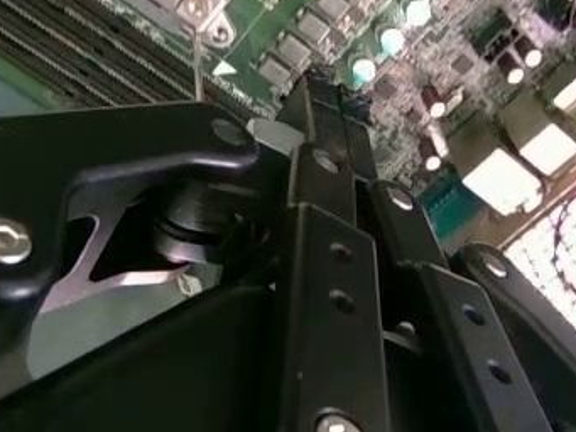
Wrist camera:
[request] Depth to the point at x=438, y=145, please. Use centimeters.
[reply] 24.9
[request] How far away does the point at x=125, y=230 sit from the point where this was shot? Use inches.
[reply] 4.3
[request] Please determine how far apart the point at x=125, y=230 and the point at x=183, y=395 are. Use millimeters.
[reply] 45
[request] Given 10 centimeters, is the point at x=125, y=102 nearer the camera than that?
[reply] no
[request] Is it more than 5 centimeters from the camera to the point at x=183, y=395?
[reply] yes
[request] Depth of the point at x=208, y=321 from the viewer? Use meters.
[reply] 0.080
